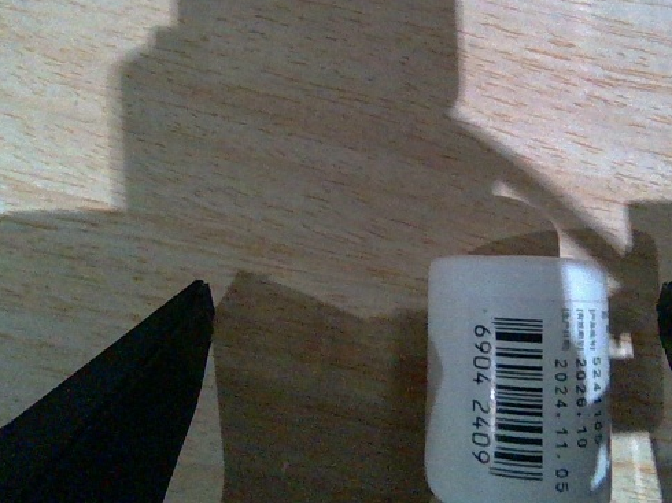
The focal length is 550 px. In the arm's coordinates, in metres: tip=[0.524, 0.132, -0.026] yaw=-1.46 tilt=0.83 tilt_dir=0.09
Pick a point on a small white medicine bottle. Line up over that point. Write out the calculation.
Small white medicine bottle: at (517, 381)
Spot straight below the gripper: (430, 303)
Offset right in the picture ≈ 0.012 m
Offset up in the picture ≈ -0.012 m
Picture right, in the arm's axes = (cos(yaw), sin(yaw)) = (cos(-1.46), sin(-1.46)) = (0.111, -0.994)
Picture up, in the arm's axes = (-sin(yaw), cos(yaw)) = (0.994, 0.111)
Move = offset right × picture right + offset up × picture up = 0.012 × (0.111, -0.994) + (-0.012) × (0.994, 0.111) = (-0.011, -0.013) m
New position = tip + move = (0.524, 0.132) + (-0.011, -0.013) = (0.513, 0.119) m
Distance to move = √((-0.011)² + (-0.013)²) = 0.017 m
Lined up before the move (within 0.02 m)? 0.017 < 0.02, so yes
